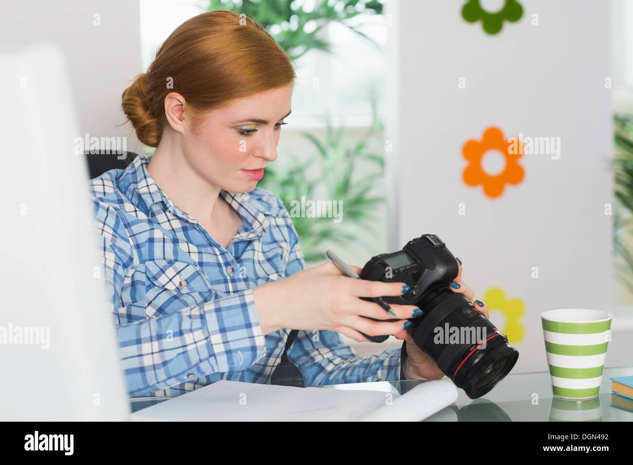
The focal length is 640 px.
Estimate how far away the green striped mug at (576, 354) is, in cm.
81.0
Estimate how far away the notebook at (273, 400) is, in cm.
74.7
